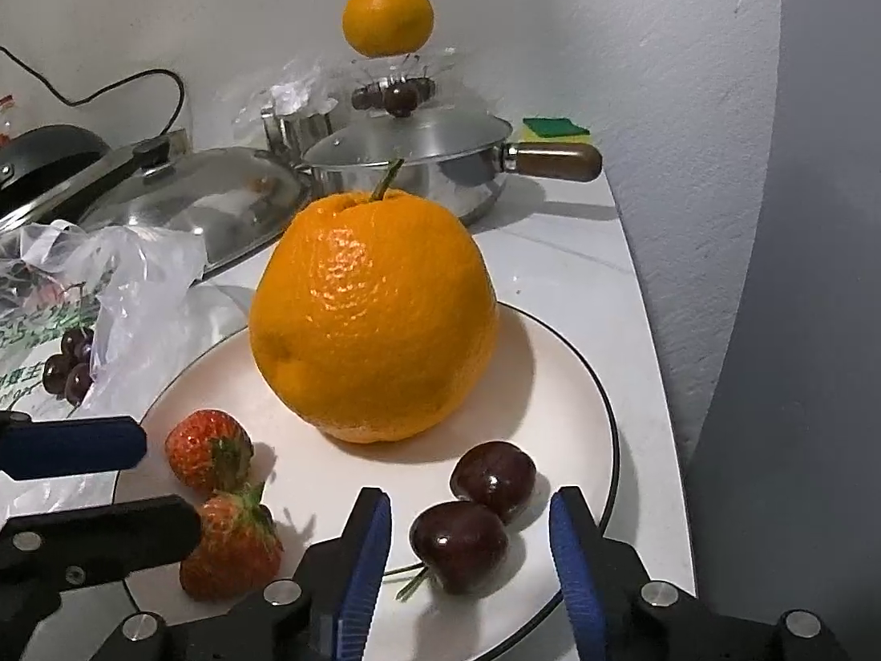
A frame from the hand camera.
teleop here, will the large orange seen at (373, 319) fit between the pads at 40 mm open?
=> no
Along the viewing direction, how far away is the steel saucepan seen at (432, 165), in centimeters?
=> ~30.8 cm
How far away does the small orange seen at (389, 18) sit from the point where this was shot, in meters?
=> ~0.386 m
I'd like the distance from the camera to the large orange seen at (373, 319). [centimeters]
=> ~14.4 cm
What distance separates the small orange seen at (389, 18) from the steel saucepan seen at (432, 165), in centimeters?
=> ~22.6 cm
